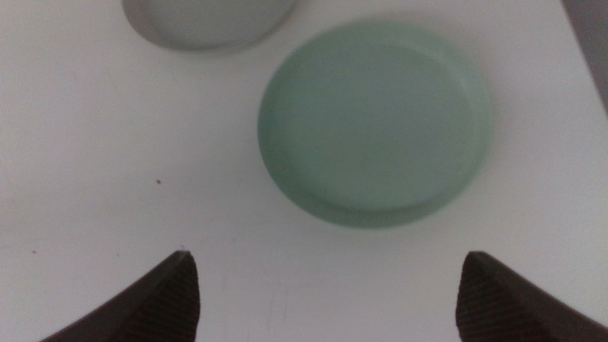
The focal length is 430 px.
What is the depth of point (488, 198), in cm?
32.7
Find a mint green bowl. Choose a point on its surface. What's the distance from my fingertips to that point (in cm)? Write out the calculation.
Where the fingertips would meet: pixel (324, 289), depth ≈ 11.9 cm
Mint green bowl: pixel (374, 123), depth ≈ 35.7 cm
Forward = object depth - fingertip depth = 35.7 - 11.9 = 23.8 cm
Right of the fingertips ≈ 5.7 cm
Down from the fingertips ≈ -7.3 cm
Distance = √(forward² + right² + down²) = √(23.8² + 5.7² + (-7.3)²) = 25.5 cm
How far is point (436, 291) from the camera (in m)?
0.311
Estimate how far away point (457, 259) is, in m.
0.315
